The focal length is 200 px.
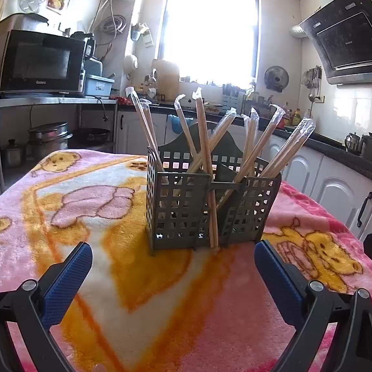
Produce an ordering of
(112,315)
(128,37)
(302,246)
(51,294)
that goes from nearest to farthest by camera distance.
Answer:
(51,294), (112,315), (302,246), (128,37)

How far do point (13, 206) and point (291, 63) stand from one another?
2.566 metres

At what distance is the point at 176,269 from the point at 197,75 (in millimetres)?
2187

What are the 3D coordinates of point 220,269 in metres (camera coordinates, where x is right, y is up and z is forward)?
(0.045, -0.103, 0.229)

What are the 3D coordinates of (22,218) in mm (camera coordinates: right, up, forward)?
(-263, -52, 237)

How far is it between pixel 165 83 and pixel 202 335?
7.052 feet

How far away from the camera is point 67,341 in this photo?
105mm

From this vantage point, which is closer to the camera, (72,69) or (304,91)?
(72,69)

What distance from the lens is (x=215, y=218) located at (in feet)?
0.822

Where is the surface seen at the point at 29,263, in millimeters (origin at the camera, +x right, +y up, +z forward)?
(-184, -92, 168)

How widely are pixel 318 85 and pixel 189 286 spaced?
6.991 ft

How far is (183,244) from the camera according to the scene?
253 millimetres

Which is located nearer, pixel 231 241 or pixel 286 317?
pixel 286 317

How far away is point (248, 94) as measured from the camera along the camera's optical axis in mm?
1854

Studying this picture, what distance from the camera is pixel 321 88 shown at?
142.6cm

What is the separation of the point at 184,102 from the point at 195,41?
0.779 metres

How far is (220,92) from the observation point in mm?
1937

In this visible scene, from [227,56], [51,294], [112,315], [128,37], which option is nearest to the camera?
[51,294]

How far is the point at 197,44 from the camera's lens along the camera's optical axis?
6.062 ft

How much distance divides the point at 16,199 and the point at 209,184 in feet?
1.180

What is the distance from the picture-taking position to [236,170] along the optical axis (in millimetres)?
315

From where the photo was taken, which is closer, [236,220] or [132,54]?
[236,220]

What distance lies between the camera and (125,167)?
0.535m
